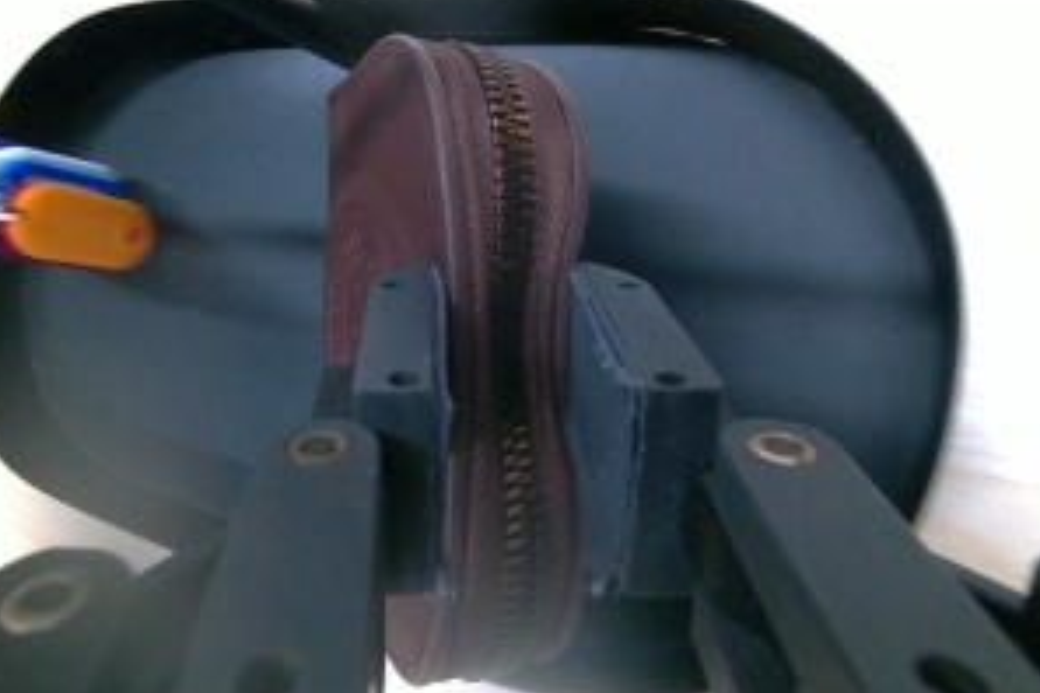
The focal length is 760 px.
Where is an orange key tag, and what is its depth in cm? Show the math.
Location: (75, 225)
Edge pixels: (10, 217), (152, 235)
Size in the image = sqrt((152 - 10)^2 + (235 - 217)^2) = 143 px
Physical size ≈ 4.5 cm
Depth = focal length * physical size / size in the image = 760 * 4.5 / 143 = 23.9 cm
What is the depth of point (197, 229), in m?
0.25
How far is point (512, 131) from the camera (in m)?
0.12
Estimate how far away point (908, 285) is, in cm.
15.4
